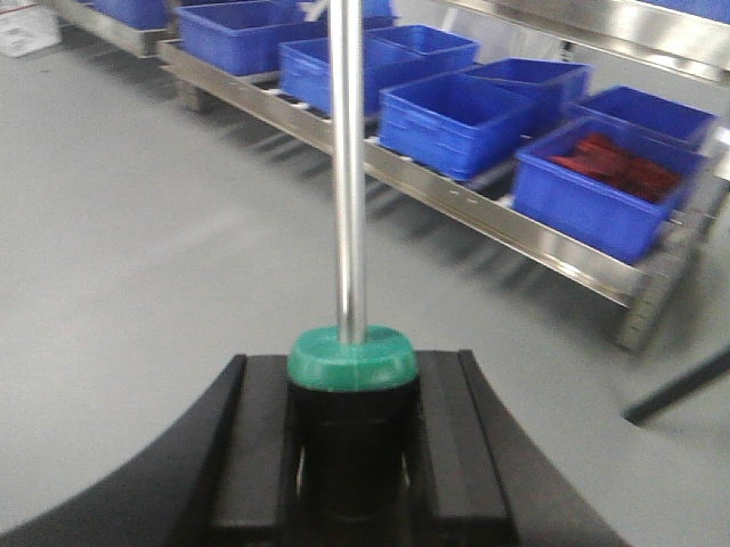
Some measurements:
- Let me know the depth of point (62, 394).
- It's roughly 141 cm from the lens.
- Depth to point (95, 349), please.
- Approximately 152 cm.
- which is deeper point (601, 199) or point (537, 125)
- Point (537, 125) is the more distant one.
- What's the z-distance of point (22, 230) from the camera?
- 186 cm.
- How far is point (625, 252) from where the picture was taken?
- 130 cm or so.
